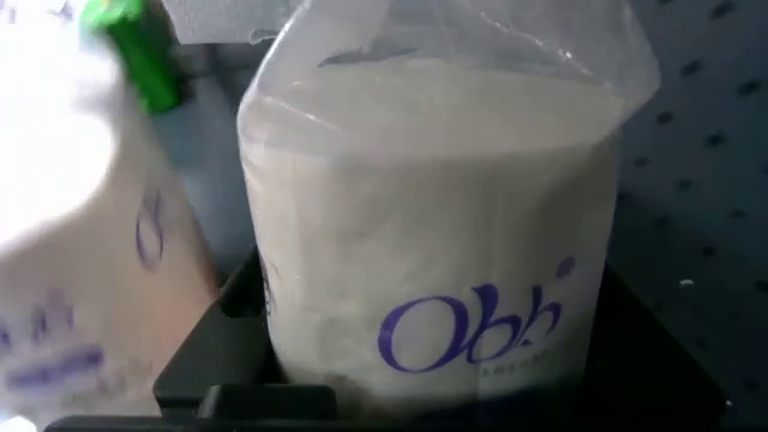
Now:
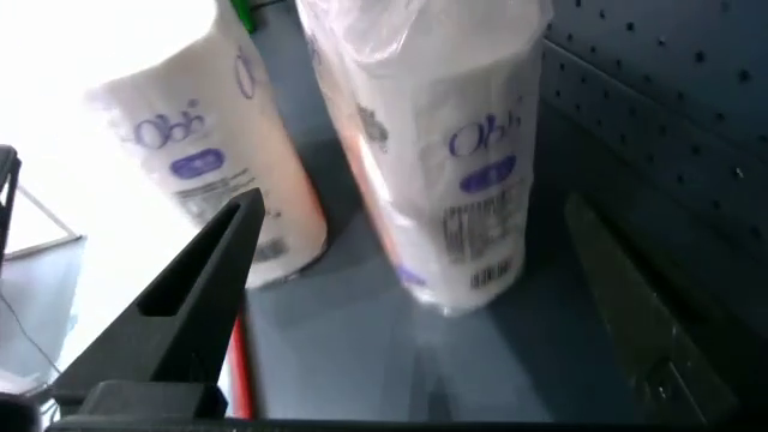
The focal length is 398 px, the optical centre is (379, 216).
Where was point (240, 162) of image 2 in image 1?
[126, 353]
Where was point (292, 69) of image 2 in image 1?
[218, 157]
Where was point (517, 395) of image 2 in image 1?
out of view
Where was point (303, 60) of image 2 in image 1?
[231, 148]
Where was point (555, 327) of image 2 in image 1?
out of view
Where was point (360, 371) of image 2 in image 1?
out of view
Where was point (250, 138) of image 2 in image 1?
[148, 320]
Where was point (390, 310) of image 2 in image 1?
out of view
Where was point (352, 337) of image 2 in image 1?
out of view
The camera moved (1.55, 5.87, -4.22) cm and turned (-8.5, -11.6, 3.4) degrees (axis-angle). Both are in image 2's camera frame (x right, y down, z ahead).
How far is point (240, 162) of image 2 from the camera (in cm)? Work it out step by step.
Match in image 1: (126, 353)
Lens distortion: small
With the camera's turn undone = (126, 353) rotated by (8.5, 11.6, -3.4) degrees = (240, 291)
Disparity in y = 291 − 162 = 129 px
Pixels from centre = 291 − 216 = 75 px
Depth = (focal length × move down − pixels from centre × move ahead) ÷ disparity = (398 × 5.87 − 75 × (-4.22)) ÷ 129 = (2336.26 − (-316.5)) ÷ 129 = 2652.76 ÷ 129 = 20.6 cm
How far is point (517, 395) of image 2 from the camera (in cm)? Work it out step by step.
Match in image 1: out of view, so can't triangulate
Estimated depth ≈ 19.1 cm
